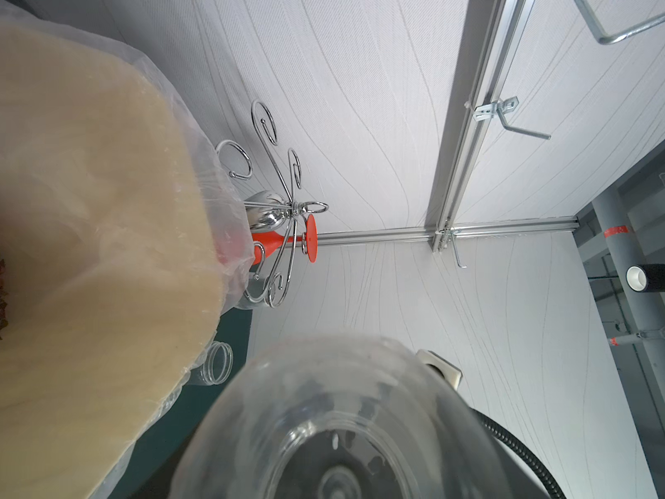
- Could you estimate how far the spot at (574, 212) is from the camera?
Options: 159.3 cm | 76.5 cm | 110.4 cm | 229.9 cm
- 76.5 cm
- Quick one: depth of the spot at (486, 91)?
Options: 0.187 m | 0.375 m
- 0.375 m
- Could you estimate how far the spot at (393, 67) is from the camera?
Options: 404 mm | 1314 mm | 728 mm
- 404 mm
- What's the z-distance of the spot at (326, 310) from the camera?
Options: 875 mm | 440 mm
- 875 mm
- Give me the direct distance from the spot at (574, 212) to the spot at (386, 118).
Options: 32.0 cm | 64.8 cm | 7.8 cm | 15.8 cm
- 64.8 cm
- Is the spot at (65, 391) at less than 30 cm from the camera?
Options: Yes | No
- Yes
